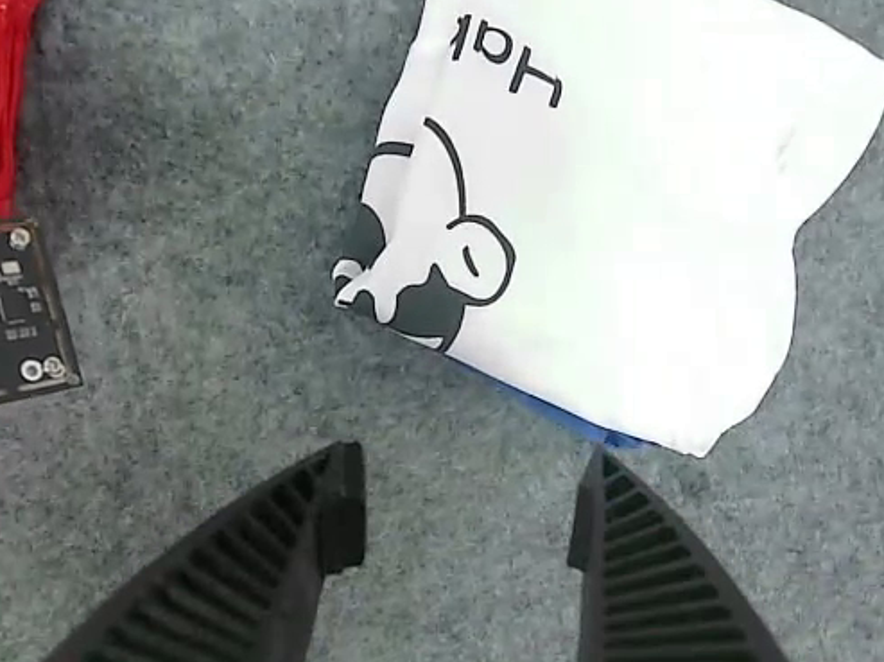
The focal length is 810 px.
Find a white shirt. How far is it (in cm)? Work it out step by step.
Location: (619, 212)
Opposite edges: (394, 85), (794, 245)
Apparent size = sqrt((794 - 394)^2 + (245 - 85)^2) = 431 px
True size ≈ 14.1 cm
Depth = focal length * true size / apparent size = 810 * 14.1 / 431 = 26.5 cm
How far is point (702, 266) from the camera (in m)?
0.26
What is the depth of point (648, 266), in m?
0.26
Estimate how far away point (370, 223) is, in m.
0.25
